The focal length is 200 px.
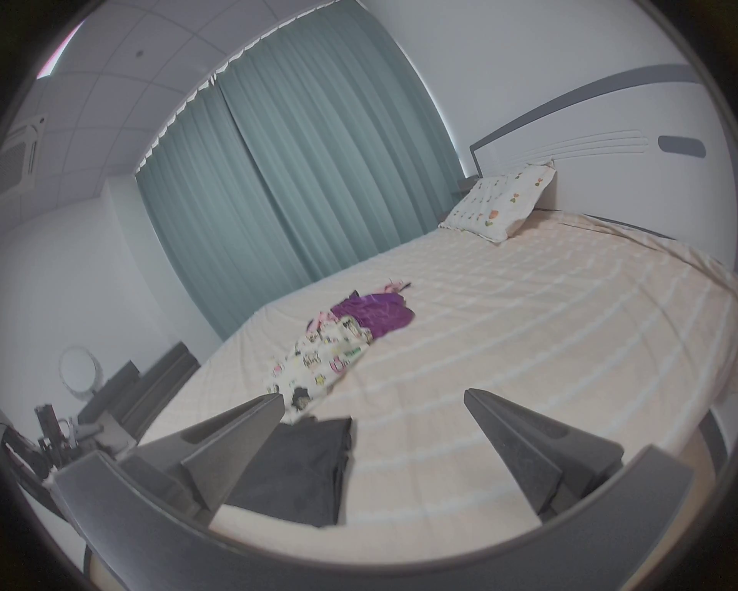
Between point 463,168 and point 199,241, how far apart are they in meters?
2.695

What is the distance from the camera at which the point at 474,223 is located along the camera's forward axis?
0.826 m

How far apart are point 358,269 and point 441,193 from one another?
39.64 inches

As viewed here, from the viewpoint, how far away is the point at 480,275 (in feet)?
1.789

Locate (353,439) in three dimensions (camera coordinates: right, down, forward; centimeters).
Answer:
(-2.5, 23.7, 28.7)

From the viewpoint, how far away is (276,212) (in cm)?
161.0

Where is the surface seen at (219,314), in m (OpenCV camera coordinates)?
(-1.861, 0.231, 2.129)

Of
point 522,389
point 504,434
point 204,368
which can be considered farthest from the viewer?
point 204,368

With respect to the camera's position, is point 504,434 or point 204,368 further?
point 204,368

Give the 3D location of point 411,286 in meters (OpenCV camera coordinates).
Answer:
(0.150, -0.032, 0.692)

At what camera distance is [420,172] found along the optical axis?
1.444 metres

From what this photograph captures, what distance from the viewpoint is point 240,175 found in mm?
1463

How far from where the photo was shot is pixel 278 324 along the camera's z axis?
1000 millimetres

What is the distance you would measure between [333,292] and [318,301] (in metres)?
0.090

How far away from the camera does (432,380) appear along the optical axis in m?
0.327

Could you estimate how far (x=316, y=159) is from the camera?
1.414 meters

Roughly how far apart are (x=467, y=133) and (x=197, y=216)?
8.430ft

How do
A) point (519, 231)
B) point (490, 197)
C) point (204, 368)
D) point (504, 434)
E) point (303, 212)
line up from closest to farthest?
point (504, 434), point (519, 231), point (490, 197), point (204, 368), point (303, 212)

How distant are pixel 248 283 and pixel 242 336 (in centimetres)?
101.7

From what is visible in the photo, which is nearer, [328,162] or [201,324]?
[328,162]

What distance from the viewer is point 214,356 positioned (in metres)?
1.016

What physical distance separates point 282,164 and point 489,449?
79.35 inches
